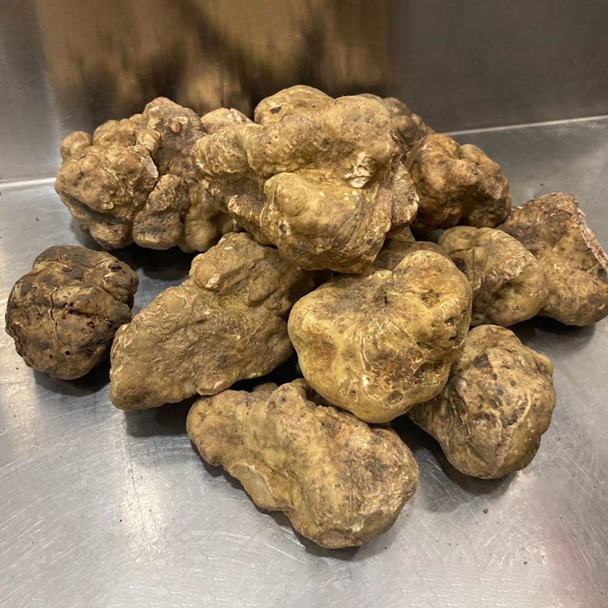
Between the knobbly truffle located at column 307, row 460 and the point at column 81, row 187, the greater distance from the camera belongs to the point at column 81, row 187.
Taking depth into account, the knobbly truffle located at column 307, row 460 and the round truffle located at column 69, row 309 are 126mm apart.
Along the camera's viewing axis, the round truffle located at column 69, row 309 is 374mm out.
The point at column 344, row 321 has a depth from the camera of 333mm.
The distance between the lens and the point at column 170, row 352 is 358mm.
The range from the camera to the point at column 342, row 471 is 327mm.
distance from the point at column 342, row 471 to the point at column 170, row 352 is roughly 88mm
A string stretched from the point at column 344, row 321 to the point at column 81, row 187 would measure 142mm.
